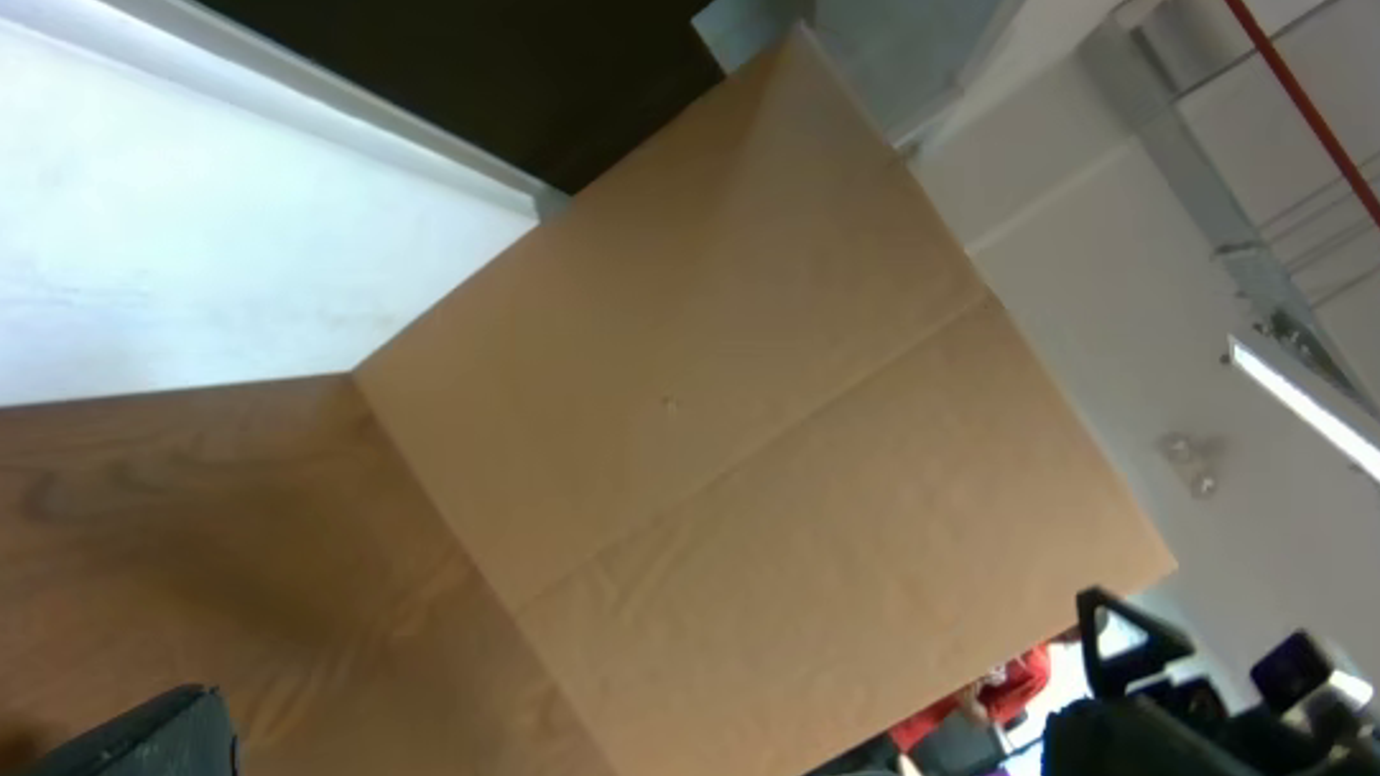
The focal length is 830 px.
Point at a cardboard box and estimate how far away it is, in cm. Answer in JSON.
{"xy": [758, 465], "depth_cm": 109.5}
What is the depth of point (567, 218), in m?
1.10
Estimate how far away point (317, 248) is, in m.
0.78
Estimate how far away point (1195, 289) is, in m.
3.19
